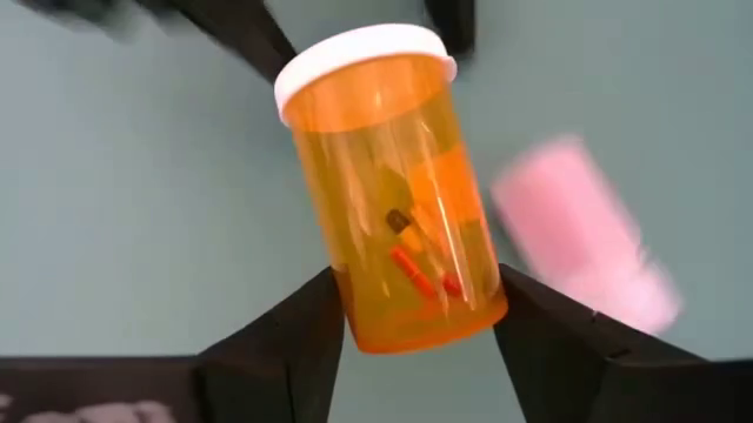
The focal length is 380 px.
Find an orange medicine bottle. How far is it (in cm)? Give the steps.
Location: (394, 189)
Edges: (356, 60), (433, 345)
Apparent size = sqrt((433 - 356)^2 + (345 - 60)^2) = 295 px
Actual size: about 6.2 cm
Distance from the camera = focal length * actual size / apparent size = 380 * 6.2 / 295 = 8.0 cm
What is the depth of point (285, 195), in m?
0.160
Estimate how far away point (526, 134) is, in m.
0.159
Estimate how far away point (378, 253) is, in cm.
8.2
